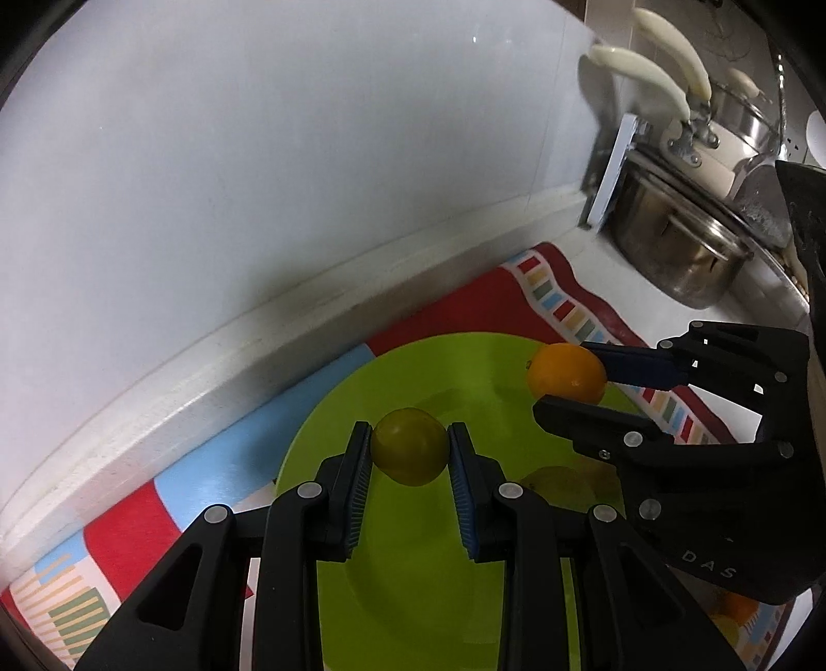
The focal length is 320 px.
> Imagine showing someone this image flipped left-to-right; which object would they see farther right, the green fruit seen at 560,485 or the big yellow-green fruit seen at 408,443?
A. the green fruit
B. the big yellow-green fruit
B
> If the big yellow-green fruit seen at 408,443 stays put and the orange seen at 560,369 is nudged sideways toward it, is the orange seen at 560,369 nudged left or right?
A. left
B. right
A
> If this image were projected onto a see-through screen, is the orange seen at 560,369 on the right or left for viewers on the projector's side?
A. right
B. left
A
